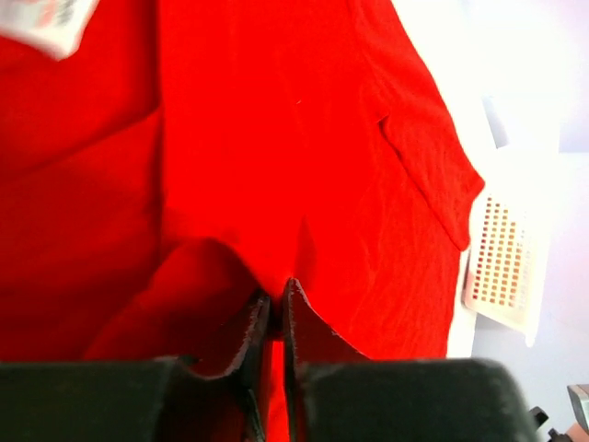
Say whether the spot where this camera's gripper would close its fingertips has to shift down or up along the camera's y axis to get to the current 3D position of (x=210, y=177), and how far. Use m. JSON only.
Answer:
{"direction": "up", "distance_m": 0.043}

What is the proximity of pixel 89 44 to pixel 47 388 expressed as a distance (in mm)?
110

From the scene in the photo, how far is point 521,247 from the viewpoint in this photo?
1.799 feet

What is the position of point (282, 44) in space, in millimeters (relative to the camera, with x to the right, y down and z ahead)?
(-9, -88, 174)

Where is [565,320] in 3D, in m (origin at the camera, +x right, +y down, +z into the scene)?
(0.536, 0.196, 0.717)

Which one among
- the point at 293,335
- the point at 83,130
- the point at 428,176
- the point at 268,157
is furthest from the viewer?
the point at 428,176

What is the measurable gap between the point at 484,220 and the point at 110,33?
2.028 ft

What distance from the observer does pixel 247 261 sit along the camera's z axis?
151 mm

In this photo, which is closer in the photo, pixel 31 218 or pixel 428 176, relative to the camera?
pixel 31 218

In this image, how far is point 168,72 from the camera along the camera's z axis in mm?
124

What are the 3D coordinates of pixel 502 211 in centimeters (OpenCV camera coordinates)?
(33.1, -2.1, 58.5)

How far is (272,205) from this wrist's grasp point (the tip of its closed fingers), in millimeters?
45

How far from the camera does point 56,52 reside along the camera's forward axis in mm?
92

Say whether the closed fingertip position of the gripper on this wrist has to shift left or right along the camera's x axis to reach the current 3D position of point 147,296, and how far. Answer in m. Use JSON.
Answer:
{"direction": "left", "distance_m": 0.047}

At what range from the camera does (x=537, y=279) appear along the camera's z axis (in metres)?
0.53

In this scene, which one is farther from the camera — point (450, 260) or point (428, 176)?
point (450, 260)

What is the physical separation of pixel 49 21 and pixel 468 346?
2.563 ft

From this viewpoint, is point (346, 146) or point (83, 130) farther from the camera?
point (346, 146)

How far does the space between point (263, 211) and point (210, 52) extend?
0.237 ft

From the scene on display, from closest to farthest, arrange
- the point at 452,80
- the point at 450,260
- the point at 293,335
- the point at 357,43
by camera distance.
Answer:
the point at 293,335
the point at 357,43
the point at 452,80
the point at 450,260

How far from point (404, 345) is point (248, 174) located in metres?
0.29

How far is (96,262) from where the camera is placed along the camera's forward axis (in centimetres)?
11.5

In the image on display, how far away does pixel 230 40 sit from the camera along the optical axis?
0.483 feet

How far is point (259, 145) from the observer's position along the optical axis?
16.6 centimetres

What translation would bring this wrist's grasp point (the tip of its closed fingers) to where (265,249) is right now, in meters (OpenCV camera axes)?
(-0.009, -0.012, 0.023)

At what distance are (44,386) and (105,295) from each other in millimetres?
96

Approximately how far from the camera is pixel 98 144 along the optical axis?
11.1 cm
